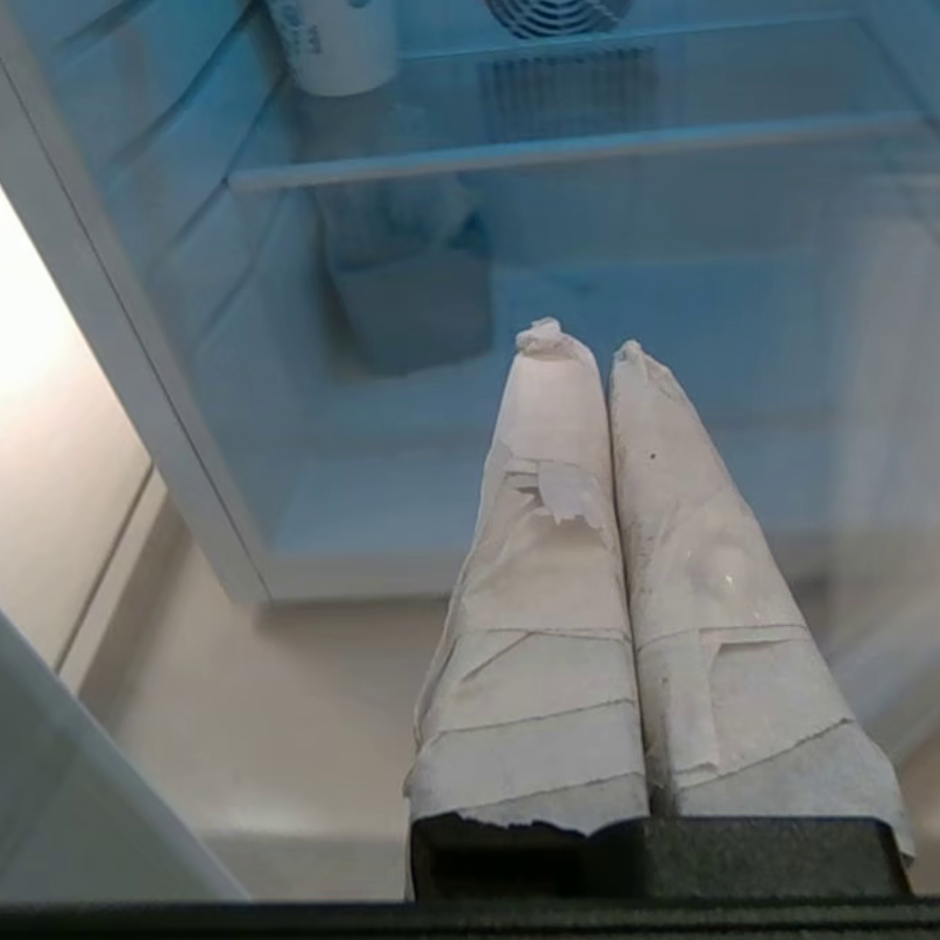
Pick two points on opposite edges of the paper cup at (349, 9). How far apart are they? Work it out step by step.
Actual span ≈ 5.6 cm
Edge pixels: (271, 15), (394, 6)
Span in the image = √((394 − 271)² + (15 − 6)²) = 123 px
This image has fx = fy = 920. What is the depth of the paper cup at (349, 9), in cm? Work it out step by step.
Distance = focal length × actual span / span in the image = 920 × 5.6 / 123 = 41.9 cm
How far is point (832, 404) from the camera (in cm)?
46.6
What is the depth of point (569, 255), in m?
0.56
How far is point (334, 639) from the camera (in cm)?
46.4
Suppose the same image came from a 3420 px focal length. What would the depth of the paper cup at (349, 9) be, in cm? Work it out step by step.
Distance = focal length × actual span / span in the image = 3420 × 5.6 / 123 = 155.7 cm
